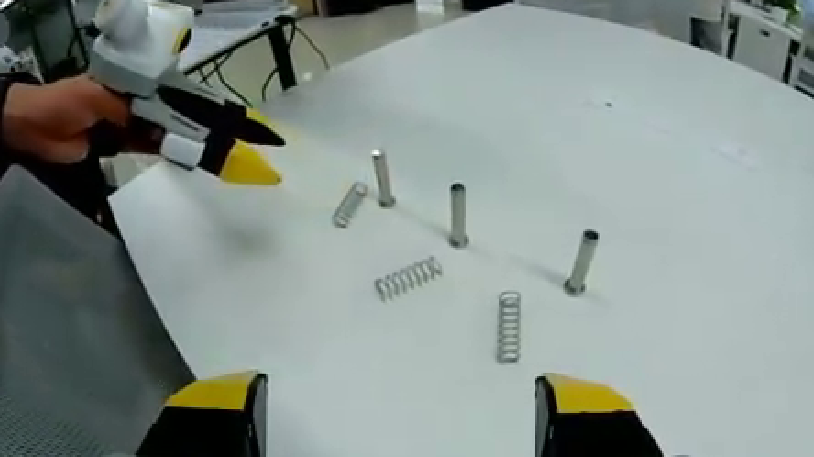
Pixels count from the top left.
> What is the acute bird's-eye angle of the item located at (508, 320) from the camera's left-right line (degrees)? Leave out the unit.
81
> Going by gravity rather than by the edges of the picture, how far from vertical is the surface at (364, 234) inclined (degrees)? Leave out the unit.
90
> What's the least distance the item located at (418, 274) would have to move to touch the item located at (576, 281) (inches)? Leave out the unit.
4
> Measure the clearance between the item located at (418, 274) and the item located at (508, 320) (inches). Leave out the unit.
2
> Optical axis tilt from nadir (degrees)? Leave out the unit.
47
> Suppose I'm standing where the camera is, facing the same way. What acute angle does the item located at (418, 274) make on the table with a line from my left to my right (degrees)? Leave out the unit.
27
